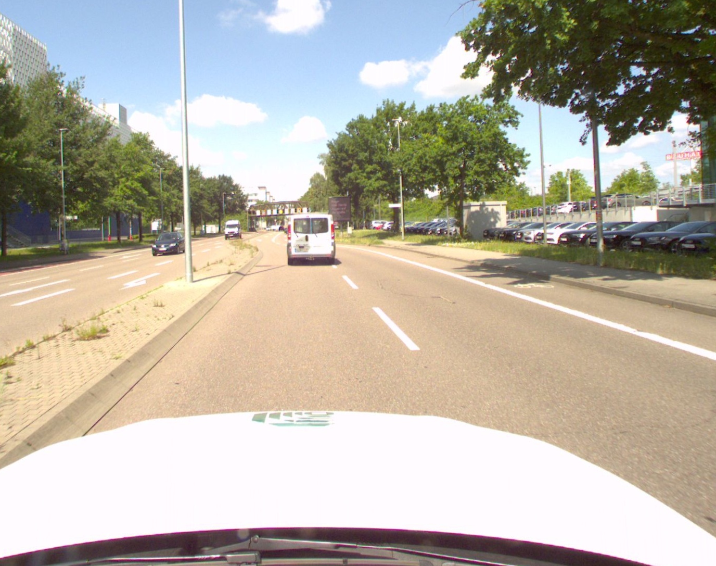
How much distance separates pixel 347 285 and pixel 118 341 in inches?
301

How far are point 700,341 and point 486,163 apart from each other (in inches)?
876

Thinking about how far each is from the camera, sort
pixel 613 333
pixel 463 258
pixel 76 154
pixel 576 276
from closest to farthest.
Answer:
pixel 613 333 → pixel 576 276 → pixel 463 258 → pixel 76 154

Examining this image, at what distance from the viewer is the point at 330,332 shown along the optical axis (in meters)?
7.28

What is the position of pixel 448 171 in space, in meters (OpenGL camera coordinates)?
(4.96, 6.30, -29.07)

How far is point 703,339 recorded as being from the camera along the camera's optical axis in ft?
24.1

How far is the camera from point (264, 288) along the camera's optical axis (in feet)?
40.6

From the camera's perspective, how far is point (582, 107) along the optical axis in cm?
1422

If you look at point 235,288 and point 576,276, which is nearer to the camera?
point 235,288

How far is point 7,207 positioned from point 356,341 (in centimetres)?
3670

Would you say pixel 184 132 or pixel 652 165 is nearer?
pixel 184 132

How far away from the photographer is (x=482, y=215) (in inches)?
1444

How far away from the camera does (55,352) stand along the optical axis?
537 centimetres

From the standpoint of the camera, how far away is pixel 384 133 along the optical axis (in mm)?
52489

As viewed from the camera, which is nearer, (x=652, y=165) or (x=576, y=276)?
(x=576, y=276)

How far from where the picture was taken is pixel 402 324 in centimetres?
810

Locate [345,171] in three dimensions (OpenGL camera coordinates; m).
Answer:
(-1.44, 10.85, -48.82)

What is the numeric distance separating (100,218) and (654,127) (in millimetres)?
62638

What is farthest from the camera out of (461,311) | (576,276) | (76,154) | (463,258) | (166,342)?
(76,154)

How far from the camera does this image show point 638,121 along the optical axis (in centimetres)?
1729

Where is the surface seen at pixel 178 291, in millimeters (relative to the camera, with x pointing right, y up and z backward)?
(-3864, -187, -10391)

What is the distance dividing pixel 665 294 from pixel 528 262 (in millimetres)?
8038

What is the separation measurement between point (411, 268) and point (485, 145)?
44.4ft
